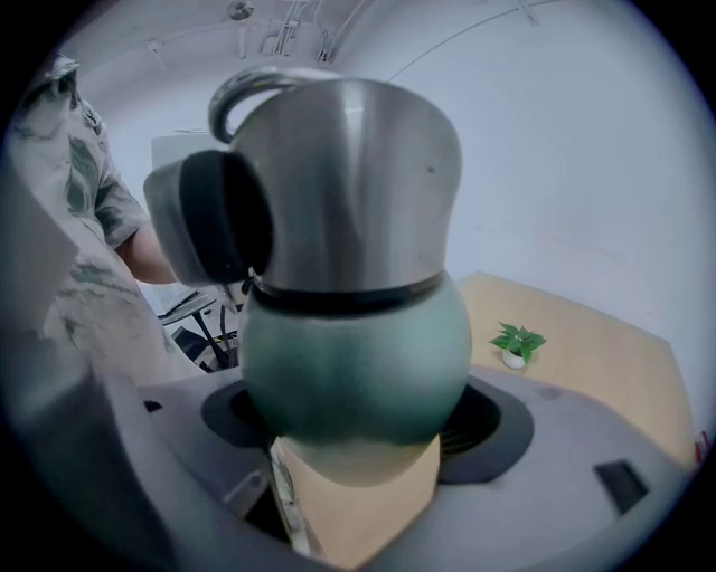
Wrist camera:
### Give the 3D distance separating the surface at 474,152 and the surface at 505,359.
94.6 cm

### what depth is the surface at 511,264 at
66.5 cm

### The surface at 474,152 and the surface at 472,339: which one is nearer to the camera?
the surface at 472,339

### Please report the distance between the lens and the surface at 505,359.
30.2 cm

### What distance separates the surface at 305,318 from the camera?
7.4 cm

